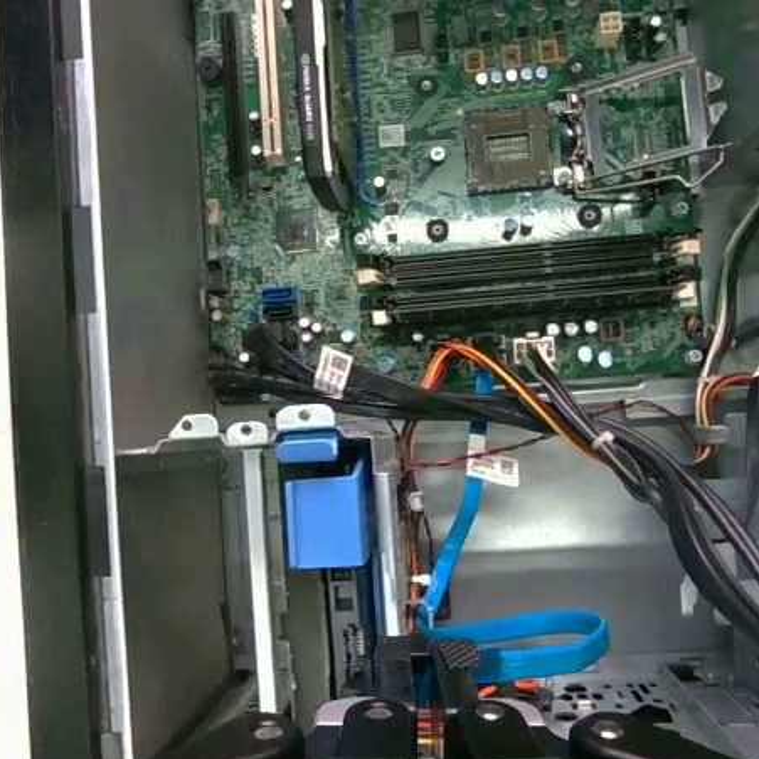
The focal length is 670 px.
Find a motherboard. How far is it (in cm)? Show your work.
Location: (435, 172)
Edges: (204, 190), (695, 190)
Size in the image = 695 - 204 = 491 px
True size ≈ 25.1 cm
Distance = focal length * true size / size in the image = 670 * 25.1 / 491 = 34.3 cm
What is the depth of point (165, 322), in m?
0.284
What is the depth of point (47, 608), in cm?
18.9
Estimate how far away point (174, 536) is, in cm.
29.2
